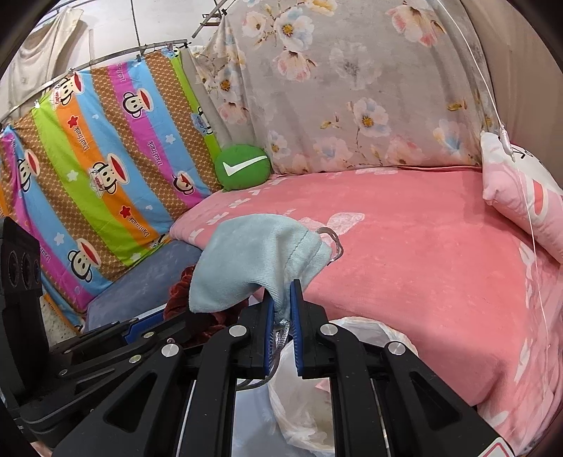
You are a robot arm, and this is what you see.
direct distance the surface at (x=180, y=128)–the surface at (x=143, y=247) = 0.721 metres
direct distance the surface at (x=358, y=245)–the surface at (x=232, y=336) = 0.475 metres
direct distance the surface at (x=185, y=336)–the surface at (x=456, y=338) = 0.364 metres
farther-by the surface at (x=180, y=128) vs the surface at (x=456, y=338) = 0.843 metres
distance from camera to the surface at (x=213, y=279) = 0.116 metres
